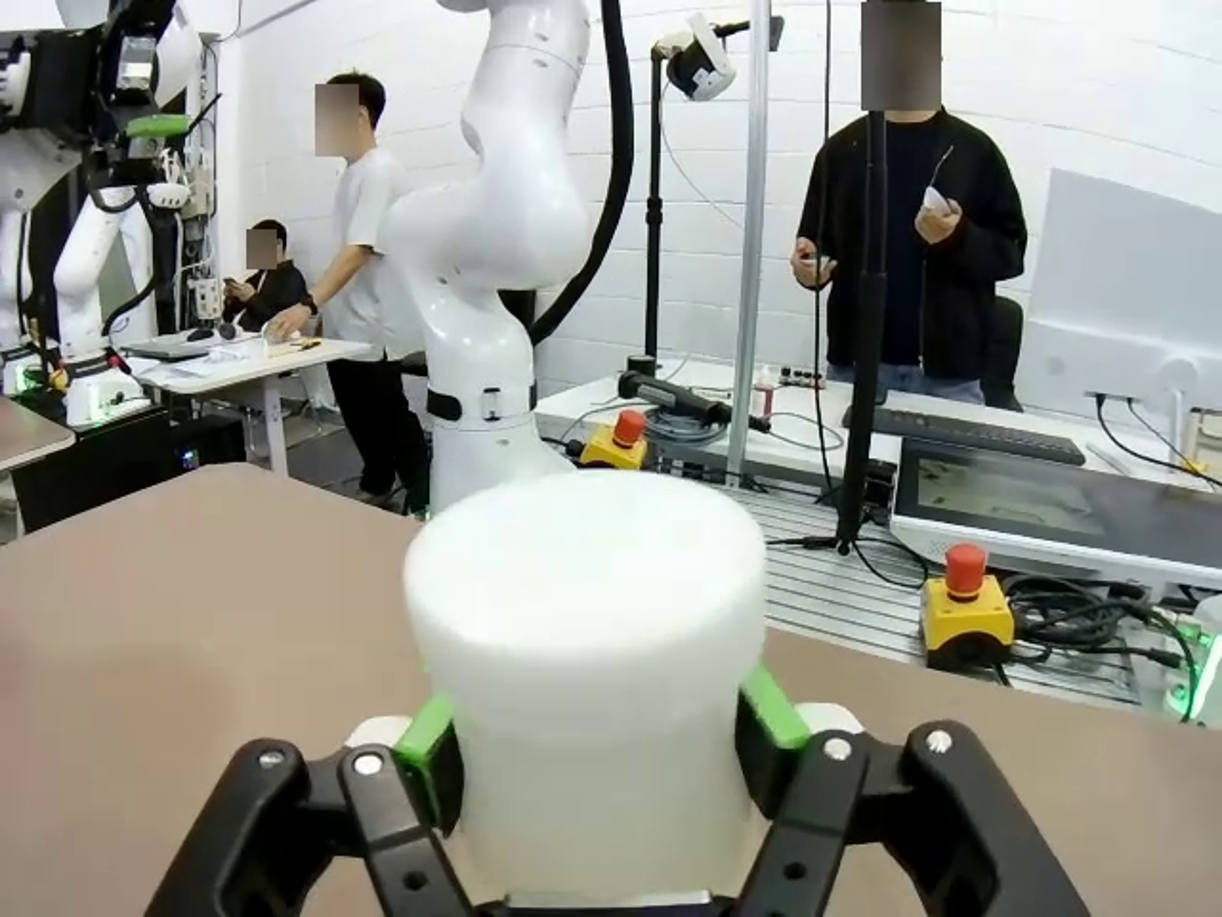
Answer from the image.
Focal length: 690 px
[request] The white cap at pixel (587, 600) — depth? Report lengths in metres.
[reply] Around 0.103 metres
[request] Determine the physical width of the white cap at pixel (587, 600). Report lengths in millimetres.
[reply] Around 58 millimetres
